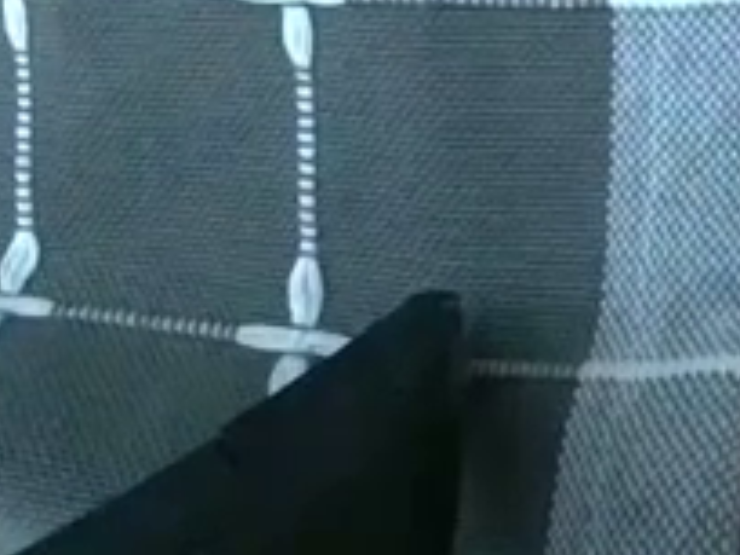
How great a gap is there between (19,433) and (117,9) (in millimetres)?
44

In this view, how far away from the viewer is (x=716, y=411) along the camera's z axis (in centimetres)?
9.9

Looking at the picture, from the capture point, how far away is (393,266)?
0.372 feet

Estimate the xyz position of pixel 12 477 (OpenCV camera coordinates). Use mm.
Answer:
(-35, 19, 124)

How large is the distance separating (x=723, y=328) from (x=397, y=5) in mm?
42

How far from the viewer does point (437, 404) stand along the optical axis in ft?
0.31

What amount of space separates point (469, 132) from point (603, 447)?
0.03 metres

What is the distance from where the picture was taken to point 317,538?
68 millimetres

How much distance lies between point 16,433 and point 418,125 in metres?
0.05

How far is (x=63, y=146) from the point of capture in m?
0.13

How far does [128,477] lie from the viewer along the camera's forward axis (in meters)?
0.12

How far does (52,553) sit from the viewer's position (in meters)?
0.07

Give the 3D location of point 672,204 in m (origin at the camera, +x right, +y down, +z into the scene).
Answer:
(0.026, -0.006, 0.099)

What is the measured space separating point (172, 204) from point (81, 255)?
0.041ft

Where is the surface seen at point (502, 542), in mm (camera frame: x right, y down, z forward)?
(12, 24, 110)

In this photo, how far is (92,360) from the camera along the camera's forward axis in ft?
0.42

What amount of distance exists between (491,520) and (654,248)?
30mm

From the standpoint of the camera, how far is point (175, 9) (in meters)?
0.12
